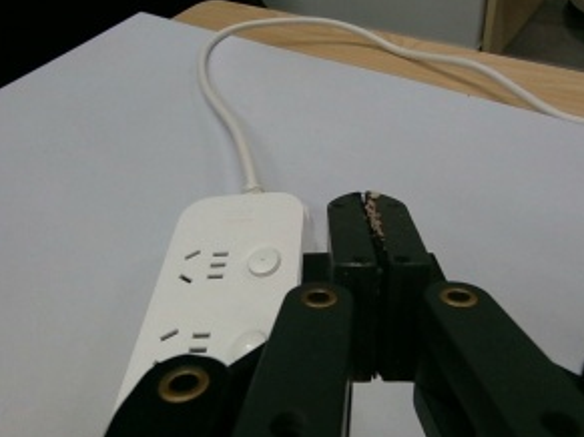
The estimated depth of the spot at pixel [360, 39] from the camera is 43.5 cm.
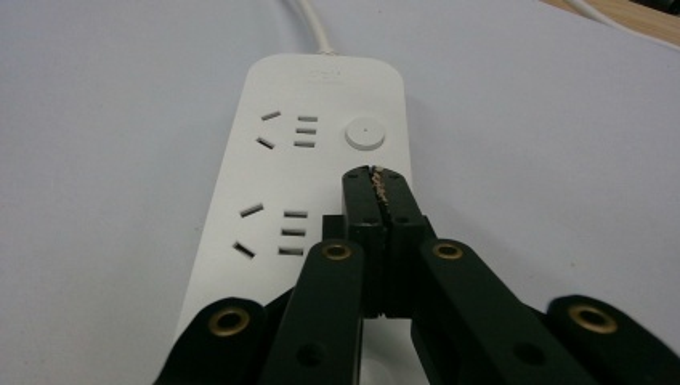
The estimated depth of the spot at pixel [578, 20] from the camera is 25.0 cm.
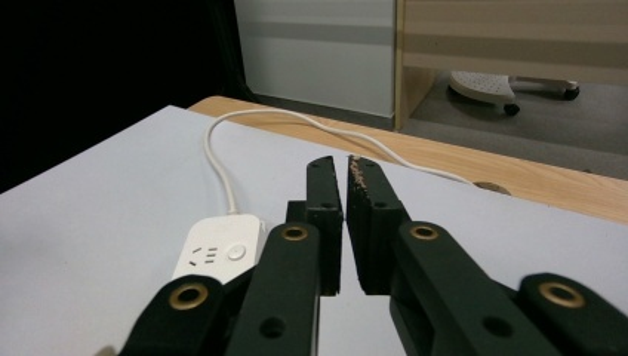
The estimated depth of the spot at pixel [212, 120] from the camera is 56.4 cm.
